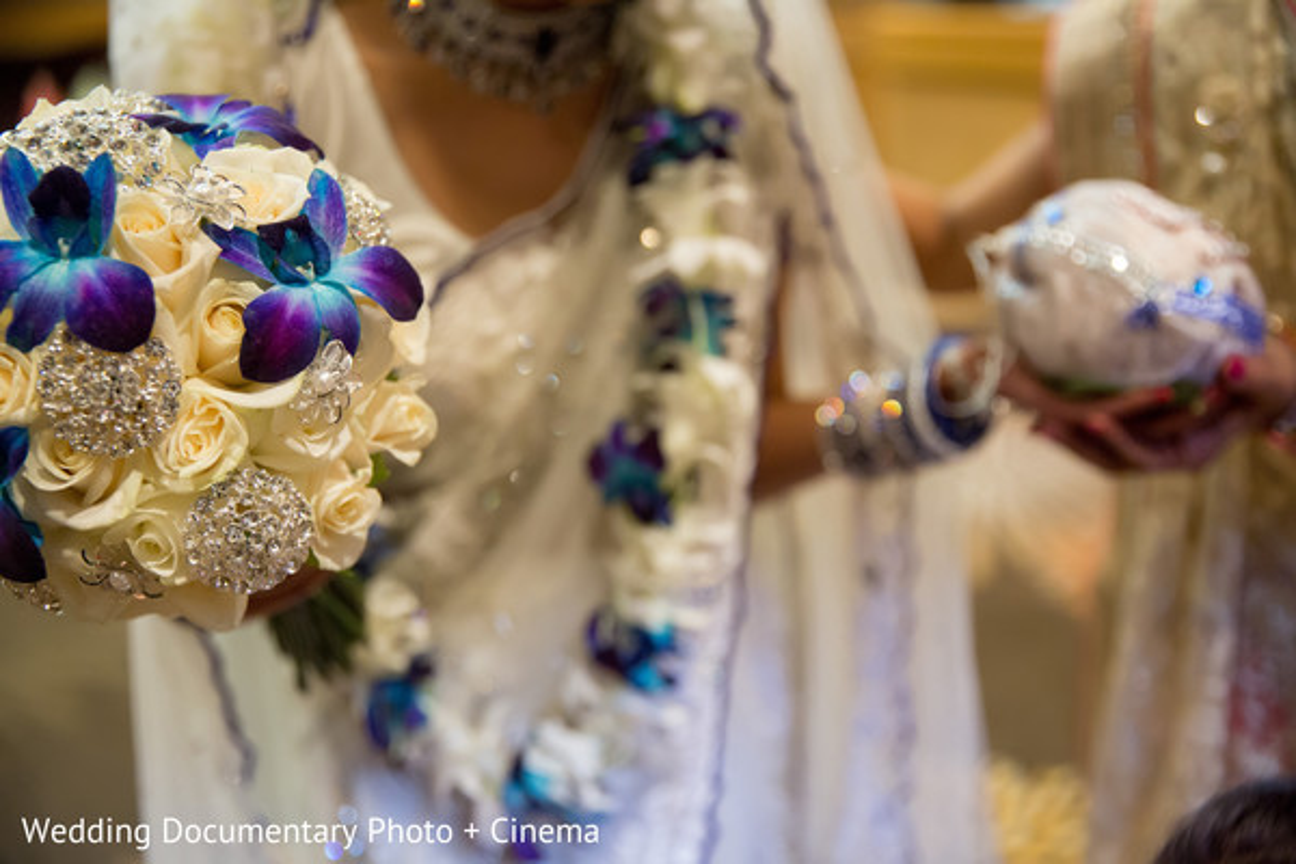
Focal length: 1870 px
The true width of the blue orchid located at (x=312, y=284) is 6.5cm.
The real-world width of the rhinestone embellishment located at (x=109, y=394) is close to 4.8cm.
